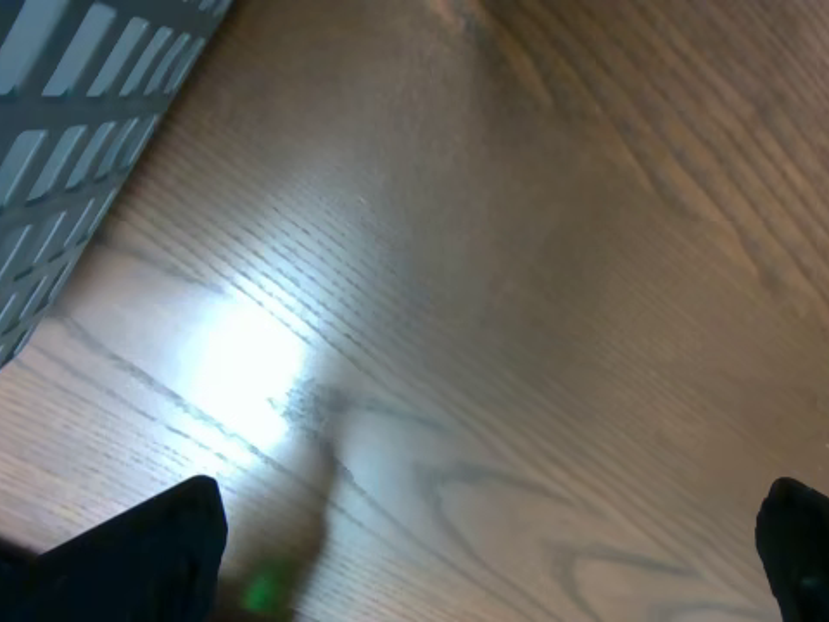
Query: Determine the left-right offset of the grey slatted bin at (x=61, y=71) from the fingertips.
Result: 11.5cm to the left, approximately.
Query: Robot, how far forward along the gripper's pointing direction is the grey slatted bin from your fingertips?
Result: I'd say 9.2cm.
